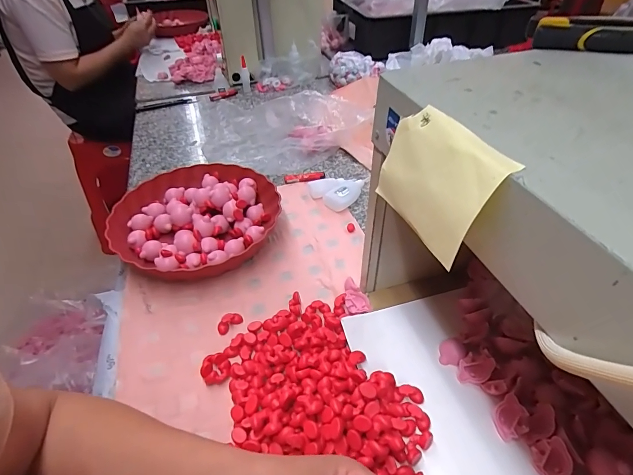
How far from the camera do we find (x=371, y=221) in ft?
1.25

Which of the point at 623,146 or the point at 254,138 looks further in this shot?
the point at 254,138

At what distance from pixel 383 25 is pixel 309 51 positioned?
0.31 metres

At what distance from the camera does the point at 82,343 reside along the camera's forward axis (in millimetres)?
990

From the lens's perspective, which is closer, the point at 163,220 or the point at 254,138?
the point at 163,220

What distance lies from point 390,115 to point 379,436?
277 mm

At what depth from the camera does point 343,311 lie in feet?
1.45

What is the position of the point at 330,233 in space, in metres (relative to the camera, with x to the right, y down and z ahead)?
(0.021, -0.007, 0.557)

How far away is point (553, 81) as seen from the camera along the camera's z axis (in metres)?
0.27

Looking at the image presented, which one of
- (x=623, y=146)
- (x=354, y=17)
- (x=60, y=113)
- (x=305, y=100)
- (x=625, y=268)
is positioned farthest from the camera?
(x=60, y=113)

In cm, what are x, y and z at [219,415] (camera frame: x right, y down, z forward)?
(-9.6, 17.7, 35.5)

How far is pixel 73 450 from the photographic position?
0.28 metres

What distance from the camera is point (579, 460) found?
0.30 m

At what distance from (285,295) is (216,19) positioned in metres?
0.96

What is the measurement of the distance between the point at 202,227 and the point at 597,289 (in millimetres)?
464

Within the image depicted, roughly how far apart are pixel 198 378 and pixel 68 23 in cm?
136.1

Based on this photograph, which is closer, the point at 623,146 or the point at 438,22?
the point at 623,146

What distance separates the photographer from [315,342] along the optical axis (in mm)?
398

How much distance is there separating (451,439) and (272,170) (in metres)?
0.50

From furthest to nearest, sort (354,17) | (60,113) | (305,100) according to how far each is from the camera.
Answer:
(60,113) > (354,17) > (305,100)

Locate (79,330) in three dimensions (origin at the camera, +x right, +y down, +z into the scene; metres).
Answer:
(-0.693, 0.270, 1.045)

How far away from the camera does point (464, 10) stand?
1.04 m

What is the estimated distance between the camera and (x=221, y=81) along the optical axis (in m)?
0.99
